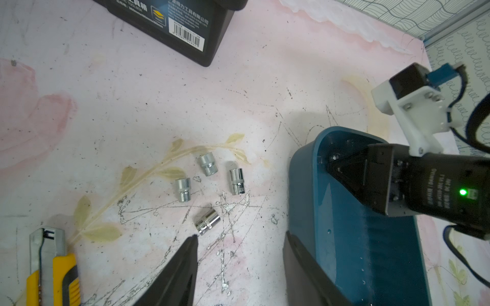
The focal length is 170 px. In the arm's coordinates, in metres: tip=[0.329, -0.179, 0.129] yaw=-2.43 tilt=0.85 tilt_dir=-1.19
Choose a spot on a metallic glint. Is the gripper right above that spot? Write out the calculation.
Metallic glint: at (333, 157)
Going straight down, the gripper lands at: (209, 228)
Error right in the image ≈ 0.180 m
Error up in the image ≈ 0.086 m
Image right, in the arm's axes = (cos(yaw), sin(yaw)) = (cos(-2.43), sin(-2.43)) = (-0.757, -0.653)
Image up, in the arm's axes = (-sin(yaw), cos(yaw)) = (0.653, -0.757)
Move = error right * image right + error up * image up = 0.180 * (-0.757, -0.653) + 0.086 * (0.653, -0.757) = (-0.080, -0.183) m
New position = tip + move = (0.329, -0.179) + (-0.080, -0.183) = (0.249, -0.362) m
Distance to move = sqrt((-0.080)^2 + (-0.183)^2) = 0.200 m
Lined up (within 0.02 m)? 0.200 >= 0.02, so no
